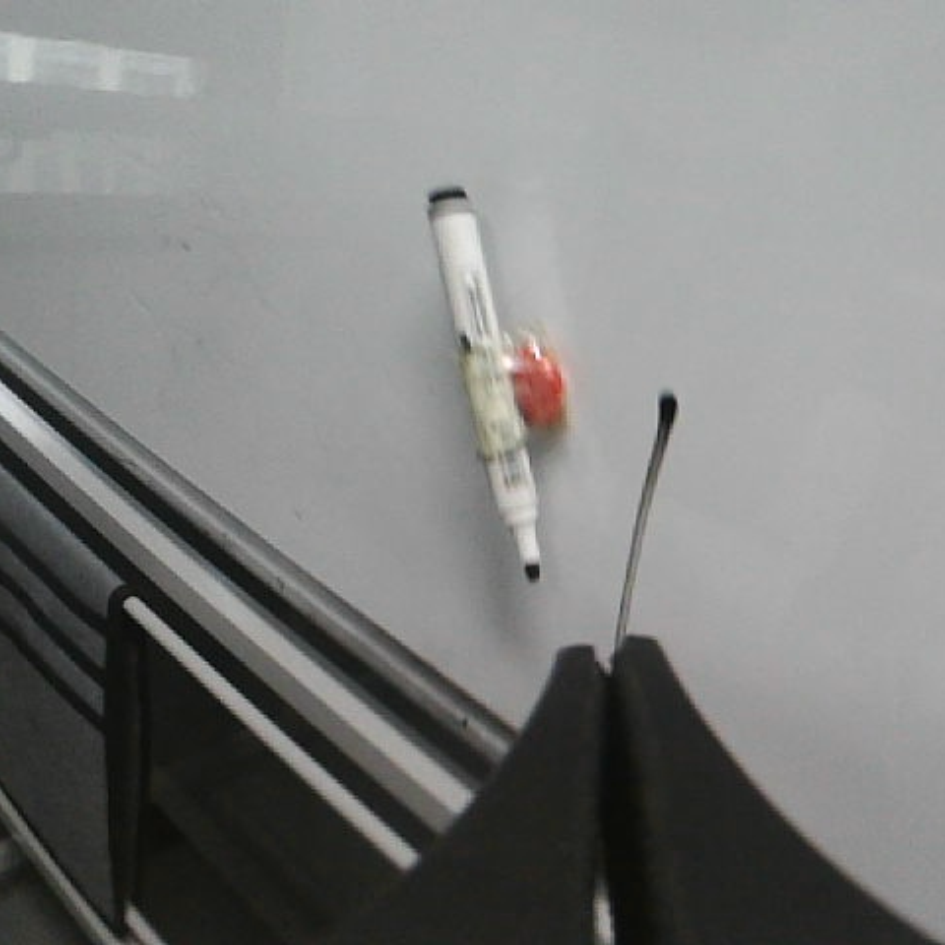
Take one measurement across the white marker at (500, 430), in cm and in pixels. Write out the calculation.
True size ≈ 13.3 cm
Opposite edges: (447, 190), (533, 579)
Size in the image = √((533 − 447)² + (579 − 190)²) = 398 px
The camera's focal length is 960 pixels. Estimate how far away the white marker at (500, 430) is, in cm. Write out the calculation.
Distance = focal length × true size / size in the image = 960 × 13.3 / 398 = 32.1 cm
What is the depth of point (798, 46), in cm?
25.3
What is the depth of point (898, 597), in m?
0.26
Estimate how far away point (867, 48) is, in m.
0.24
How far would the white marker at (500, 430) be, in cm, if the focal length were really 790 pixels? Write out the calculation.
Distance = focal length × true size / size in the image = 790 × 13.3 / 398 = 26.4 cm
